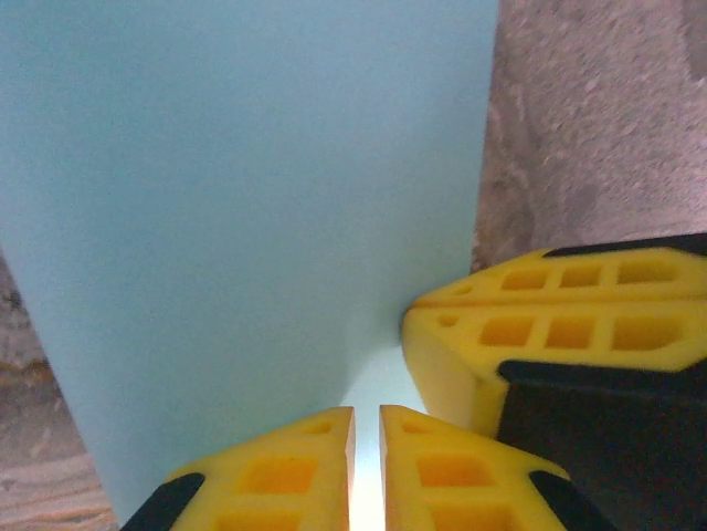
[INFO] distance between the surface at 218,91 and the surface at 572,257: 83 mm
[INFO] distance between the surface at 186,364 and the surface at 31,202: 37 mm
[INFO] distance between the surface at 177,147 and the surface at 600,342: 75 mm
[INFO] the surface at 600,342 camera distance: 72 mm
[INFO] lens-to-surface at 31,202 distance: 60 mm
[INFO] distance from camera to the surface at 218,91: 66 mm
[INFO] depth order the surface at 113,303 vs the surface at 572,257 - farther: the surface at 572,257
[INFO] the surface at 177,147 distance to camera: 66 mm
